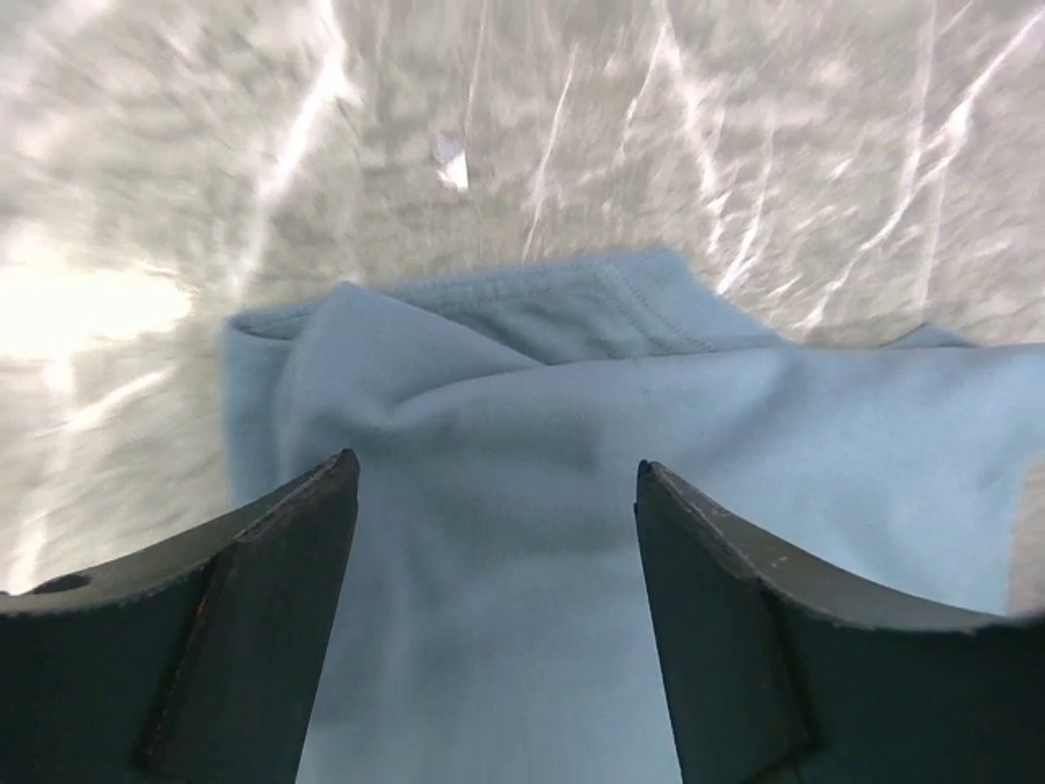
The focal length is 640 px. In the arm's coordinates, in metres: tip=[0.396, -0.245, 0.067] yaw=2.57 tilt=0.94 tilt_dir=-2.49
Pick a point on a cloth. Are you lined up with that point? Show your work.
Cloth: at (502, 400)
Going straight down, the gripper lands at: (452, 457)
Error right in the picture ≈ 0.014 m
Error up in the picture ≈ 0.015 m
Picture right, in the arm's axes = (cos(yaw), sin(yaw)) = (cos(2.57), sin(2.57)) = (-0.841, 0.541)
Picture up, in the arm's axes = (-sin(yaw), cos(yaw)) = (-0.541, -0.841)
Move = error right * picture right + error up * picture up = 0.014 * (-0.841, 0.541) + 0.015 * (-0.541, -0.841) = (-0.020, -0.005) m
Target = tip + move = (0.396, -0.245) + (-0.020, -0.005) = (0.376, -0.250) m
Length of the move = sqrt((-0.020)^2 + (-0.005)^2) = 0.021 m
Lined up (within 0.02 m)? 0.021 >= 0.02, so no
